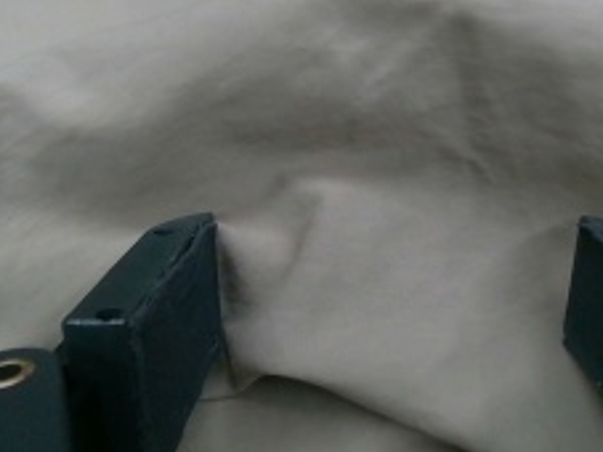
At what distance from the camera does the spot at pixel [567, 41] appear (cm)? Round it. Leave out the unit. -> 11
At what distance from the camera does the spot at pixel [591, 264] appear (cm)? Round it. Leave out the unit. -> 9
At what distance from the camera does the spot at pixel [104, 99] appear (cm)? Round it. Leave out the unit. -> 11
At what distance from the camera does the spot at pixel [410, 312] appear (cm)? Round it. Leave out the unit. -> 10
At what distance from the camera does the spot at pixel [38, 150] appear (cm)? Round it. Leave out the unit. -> 11
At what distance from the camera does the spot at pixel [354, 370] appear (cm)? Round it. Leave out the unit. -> 9
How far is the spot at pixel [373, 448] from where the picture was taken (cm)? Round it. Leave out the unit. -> 9
